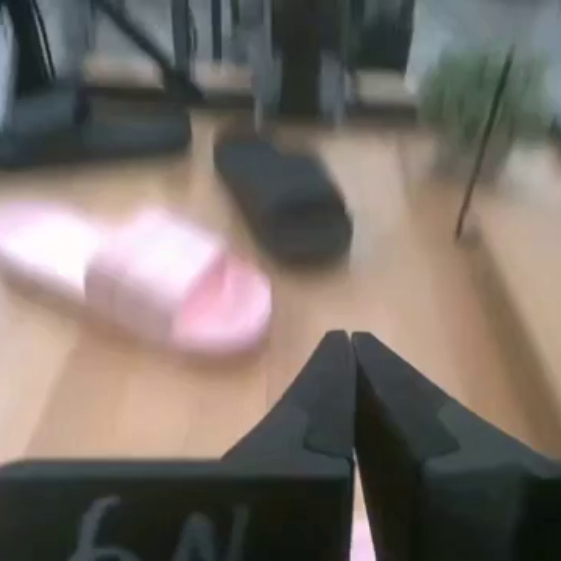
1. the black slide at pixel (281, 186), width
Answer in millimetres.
87 mm
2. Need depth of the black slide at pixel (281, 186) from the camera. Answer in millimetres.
454 mm
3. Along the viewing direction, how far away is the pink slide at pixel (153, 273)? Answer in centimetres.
35.0 cm
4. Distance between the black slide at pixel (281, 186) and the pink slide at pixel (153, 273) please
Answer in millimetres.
155 mm
